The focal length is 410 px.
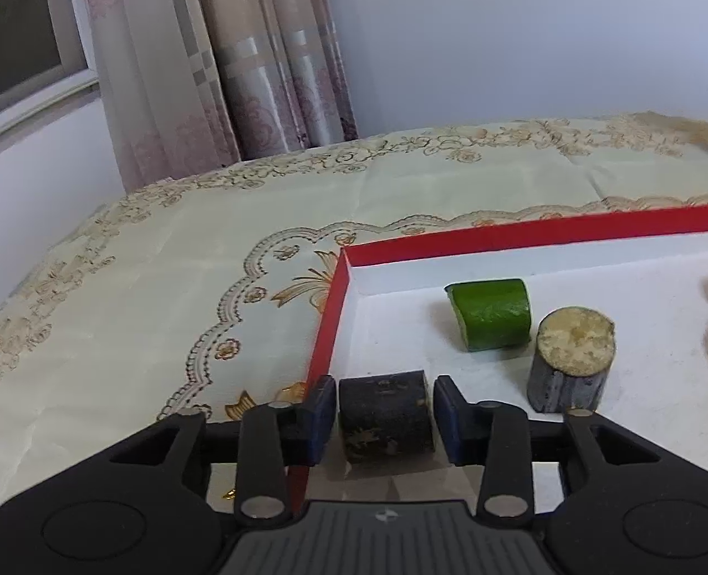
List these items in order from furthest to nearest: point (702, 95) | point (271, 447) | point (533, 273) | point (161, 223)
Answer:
point (702, 95) → point (161, 223) → point (533, 273) → point (271, 447)

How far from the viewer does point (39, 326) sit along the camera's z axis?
0.327 meters

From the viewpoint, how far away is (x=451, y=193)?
344 mm

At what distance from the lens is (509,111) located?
1.004 m

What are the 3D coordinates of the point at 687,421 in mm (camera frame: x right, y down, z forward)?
(144, 59, 130)

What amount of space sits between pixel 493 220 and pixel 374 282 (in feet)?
0.369

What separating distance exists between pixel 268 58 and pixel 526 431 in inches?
34.56

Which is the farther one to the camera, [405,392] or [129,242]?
[129,242]

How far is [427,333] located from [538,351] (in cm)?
7.3

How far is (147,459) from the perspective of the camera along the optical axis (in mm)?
82

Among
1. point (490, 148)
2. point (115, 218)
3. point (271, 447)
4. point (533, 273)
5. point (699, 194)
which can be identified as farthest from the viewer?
point (115, 218)

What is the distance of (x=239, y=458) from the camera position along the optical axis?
0.249ft

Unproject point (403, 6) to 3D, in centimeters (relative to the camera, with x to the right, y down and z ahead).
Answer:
(12.0, -76.7, 94.4)

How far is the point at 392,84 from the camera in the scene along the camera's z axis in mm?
1103

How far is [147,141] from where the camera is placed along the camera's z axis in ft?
2.334

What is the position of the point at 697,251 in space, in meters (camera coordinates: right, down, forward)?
(0.224, -0.024, 0.203)

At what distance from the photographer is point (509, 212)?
0.303 meters

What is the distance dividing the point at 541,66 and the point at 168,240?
986 millimetres

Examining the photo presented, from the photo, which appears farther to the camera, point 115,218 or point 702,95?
point 702,95

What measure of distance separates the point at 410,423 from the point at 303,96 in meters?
0.988

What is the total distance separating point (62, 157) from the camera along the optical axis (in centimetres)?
69.6

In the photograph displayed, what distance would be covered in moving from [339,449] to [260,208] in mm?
290

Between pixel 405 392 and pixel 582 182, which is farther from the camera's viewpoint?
pixel 582 182
